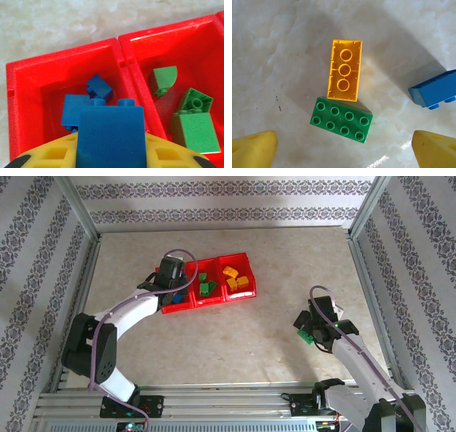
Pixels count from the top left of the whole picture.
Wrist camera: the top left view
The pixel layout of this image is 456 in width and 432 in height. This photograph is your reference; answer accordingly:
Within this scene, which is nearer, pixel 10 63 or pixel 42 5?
pixel 10 63

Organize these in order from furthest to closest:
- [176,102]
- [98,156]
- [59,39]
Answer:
1. [59,39]
2. [176,102]
3. [98,156]

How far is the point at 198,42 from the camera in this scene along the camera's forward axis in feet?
0.631

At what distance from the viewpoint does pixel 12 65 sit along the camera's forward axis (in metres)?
0.149

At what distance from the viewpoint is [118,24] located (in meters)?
0.267

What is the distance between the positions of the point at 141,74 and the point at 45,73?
0.354 feet

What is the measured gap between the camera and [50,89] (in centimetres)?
20.8

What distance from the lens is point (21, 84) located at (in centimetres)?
15.2

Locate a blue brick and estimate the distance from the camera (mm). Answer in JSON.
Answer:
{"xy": [111, 141], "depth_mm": 65}

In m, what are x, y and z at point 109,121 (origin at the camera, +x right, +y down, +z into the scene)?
(-0.001, 0.017, 0.067)

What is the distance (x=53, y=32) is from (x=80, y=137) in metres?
0.244

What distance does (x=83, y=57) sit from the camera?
16.3 centimetres

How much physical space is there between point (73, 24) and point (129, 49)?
160mm

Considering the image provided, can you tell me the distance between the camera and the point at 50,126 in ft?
0.640

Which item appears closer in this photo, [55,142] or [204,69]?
[55,142]

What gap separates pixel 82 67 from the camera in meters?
0.179

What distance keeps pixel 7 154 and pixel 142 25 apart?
0.937ft

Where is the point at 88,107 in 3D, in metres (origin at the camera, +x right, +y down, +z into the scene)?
(-0.011, 0.011, 0.069)
